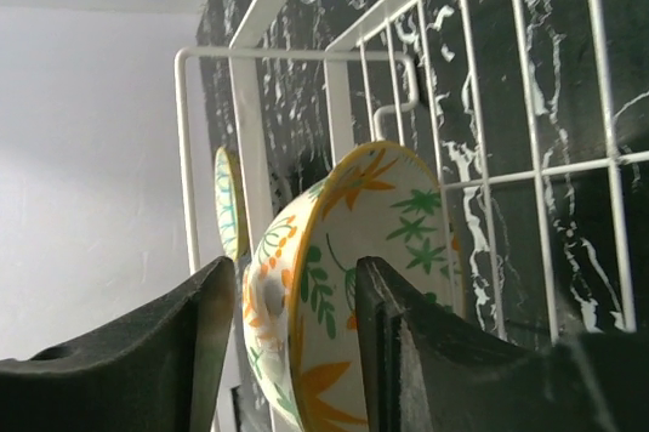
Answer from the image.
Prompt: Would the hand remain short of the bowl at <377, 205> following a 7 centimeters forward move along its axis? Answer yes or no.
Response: no

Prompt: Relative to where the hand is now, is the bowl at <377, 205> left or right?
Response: right

